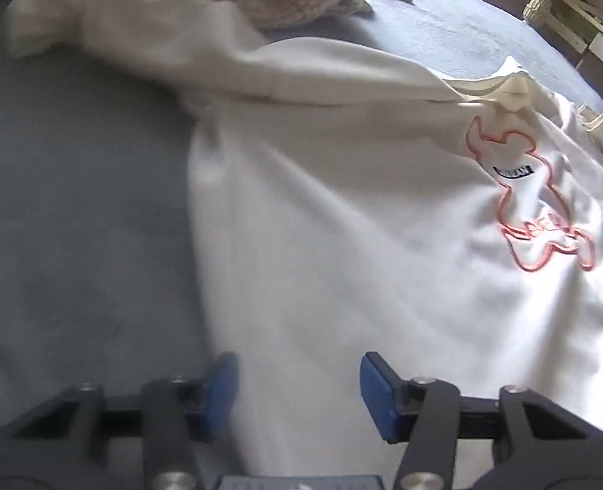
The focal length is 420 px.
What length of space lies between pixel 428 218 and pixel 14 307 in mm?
321

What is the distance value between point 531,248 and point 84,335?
386 millimetres

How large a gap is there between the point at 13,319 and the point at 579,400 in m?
0.425

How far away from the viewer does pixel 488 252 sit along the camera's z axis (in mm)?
347

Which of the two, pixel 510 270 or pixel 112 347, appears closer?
pixel 112 347

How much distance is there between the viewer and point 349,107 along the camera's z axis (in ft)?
1.167

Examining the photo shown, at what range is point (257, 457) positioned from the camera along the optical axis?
205mm

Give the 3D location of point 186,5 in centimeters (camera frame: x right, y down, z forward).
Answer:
(-10.6, -22.3, 33.3)

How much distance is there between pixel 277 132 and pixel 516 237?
24.6 centimetres

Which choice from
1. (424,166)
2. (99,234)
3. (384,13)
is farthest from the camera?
(384,13)

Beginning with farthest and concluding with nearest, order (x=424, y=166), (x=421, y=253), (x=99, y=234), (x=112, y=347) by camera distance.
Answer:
(x=424, y=166) → (x=421, y=253) → (x=99, y=234) → (x=112, y=347)

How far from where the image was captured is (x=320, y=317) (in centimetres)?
26.7

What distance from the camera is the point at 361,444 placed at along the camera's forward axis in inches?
8.88

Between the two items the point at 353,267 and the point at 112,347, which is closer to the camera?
the point at 112,347

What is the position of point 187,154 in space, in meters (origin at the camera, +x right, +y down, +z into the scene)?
(-0.092, -0.074, 0.323)

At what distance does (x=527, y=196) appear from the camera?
415 mm

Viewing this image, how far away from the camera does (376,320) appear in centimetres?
27.8

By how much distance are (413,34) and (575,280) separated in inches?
20.26

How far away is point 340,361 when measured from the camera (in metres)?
0.253

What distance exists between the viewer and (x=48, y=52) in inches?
14.06

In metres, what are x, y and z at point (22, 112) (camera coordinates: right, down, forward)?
(-0.248, -0.121, 0.300)

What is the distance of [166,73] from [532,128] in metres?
0.438

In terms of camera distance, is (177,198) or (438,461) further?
(177,198)
